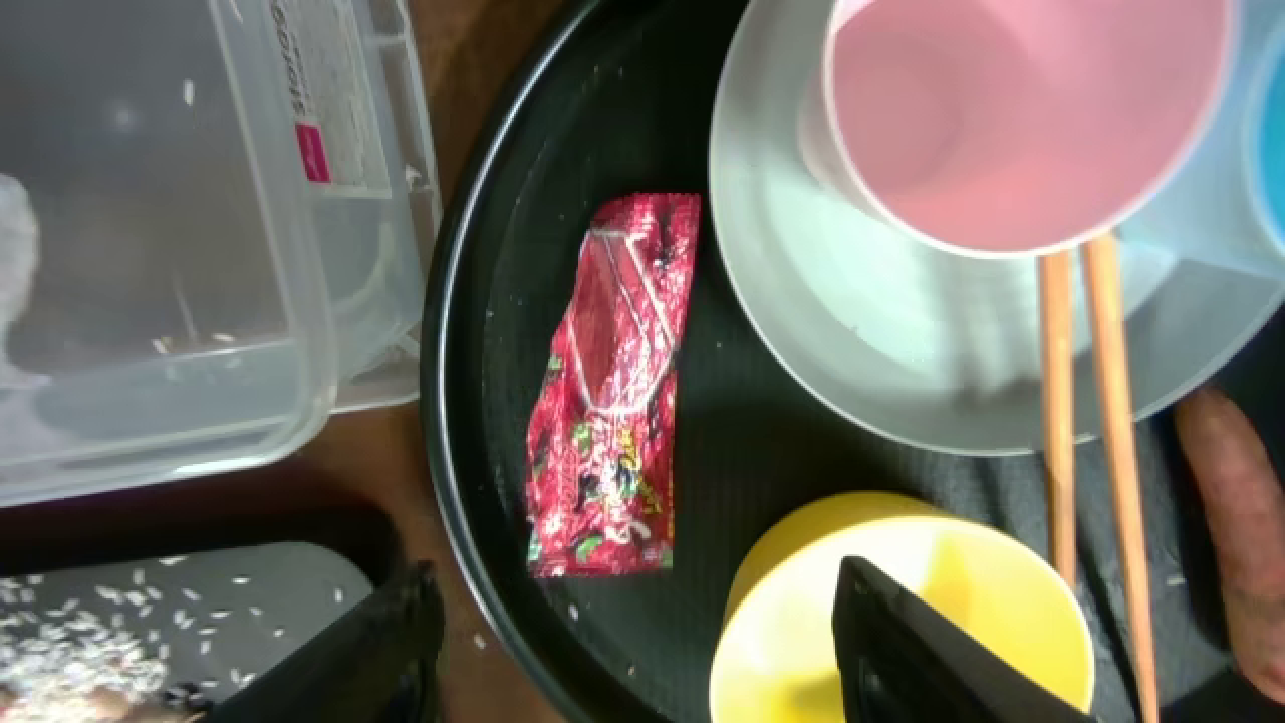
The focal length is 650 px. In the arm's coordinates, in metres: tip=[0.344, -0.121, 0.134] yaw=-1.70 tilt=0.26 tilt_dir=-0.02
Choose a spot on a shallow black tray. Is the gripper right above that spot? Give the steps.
Shallow black tray: pixel (595, 137)
Spot straight below the gripper: (651, 390)
Error right in the image: about -0.021 m
Error up in the image: about 0.083 m
Image right, in the arm's axes = (cos(yaw), sin(yaw)) = (cos(-1.70), sin(-1.70)) = (-0.129, -0.992)
Image up, in the arm's axes = (-sin(yaw), cos(yaw)) = (0.992, -0.129)
Move = error right * image right + error up * image up = -0.021 * (-0.129, -0.992) + 0.083 * (0.992, -0.129) = (0.085, 0.010) m
Target = tip + move = (0.344, -0.121) + (0.085, 0.010) = (0.429, -0.111) m
Distance to move = sqrt(0.085^2 + 0.010^2) = 0.086 m
Lined up (within 0.02 m)? 0.086 >= 0.02, so no
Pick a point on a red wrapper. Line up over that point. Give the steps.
Red wrapper: pixel (599, 432)
Spot straight below the gripper: (651, 390)
Error right in the image: about -0.018 m
Error up in the image: about -0.014 m
Image right, in the arm's axes = (cos(yaw), sin(yaw)) = (cos(-1.70), sin(-1.70)) = (-0.129, -0.992)
Image up, in the arm's axes = (-sin(yaw), cos(yaw)) = (0.992, -0.129)
Move = error right * image right + error up * image up = -0.018 * (-0.129, -0.992) + (-0.014) * (0.992, -0.129) = (-0.012, 0.020) m
Target = tip + move = (0.344, -0.121) + (-0.012, 0.020) = (0.332, -0.101) m
Distance to move = sqrt((-0.012)^2 + 0.020^2) = 0.023 m
Lined up to begin with (within 0.02 m)? 0.023 >= 0.02, so no
